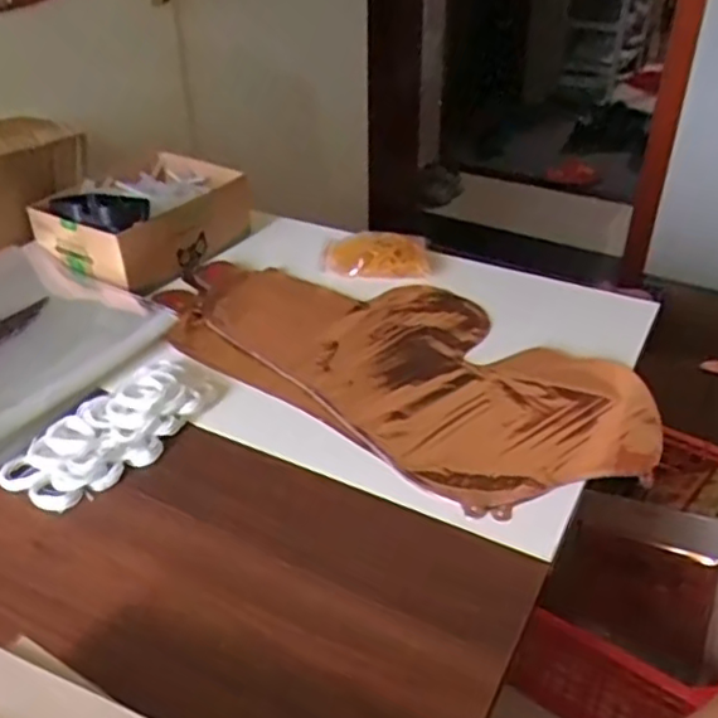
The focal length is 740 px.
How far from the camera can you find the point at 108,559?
1.473ft

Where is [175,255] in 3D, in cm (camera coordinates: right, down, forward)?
(-18.1, -10.2, 72.9)

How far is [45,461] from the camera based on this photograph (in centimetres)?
51.1

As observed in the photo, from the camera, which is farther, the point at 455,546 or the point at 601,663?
the point at 601,663

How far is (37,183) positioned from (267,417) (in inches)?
13.88

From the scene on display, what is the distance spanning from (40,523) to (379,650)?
0.23m

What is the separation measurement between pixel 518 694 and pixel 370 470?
1.479ft

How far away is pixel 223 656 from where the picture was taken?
39.6cm

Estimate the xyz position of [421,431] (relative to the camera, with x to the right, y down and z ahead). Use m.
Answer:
(0.054, 0.062, 0.637)

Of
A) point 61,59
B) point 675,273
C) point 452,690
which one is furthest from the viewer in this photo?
point 675,273

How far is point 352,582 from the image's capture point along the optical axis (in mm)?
437

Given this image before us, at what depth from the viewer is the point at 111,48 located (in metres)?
0.86

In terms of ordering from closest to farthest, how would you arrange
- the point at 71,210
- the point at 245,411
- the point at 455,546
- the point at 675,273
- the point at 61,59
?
the point at 455,546 → the point at 245,411 → the point at 71,210 → the point at 61,59 → the point at 675,273

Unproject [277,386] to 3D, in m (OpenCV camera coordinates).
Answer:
(-0.065, 0.022, 0.592)

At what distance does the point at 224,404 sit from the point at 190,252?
23.2cm

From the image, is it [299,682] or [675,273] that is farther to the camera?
[675,273]

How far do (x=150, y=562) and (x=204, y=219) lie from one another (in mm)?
383

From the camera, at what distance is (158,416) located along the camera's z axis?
53.9 centimetres

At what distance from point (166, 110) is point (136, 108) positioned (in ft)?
0.13

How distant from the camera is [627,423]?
1.916 feet

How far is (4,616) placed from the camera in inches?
16.60

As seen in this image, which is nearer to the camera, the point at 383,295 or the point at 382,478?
the point at 382,478

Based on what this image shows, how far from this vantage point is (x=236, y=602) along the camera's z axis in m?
0.42
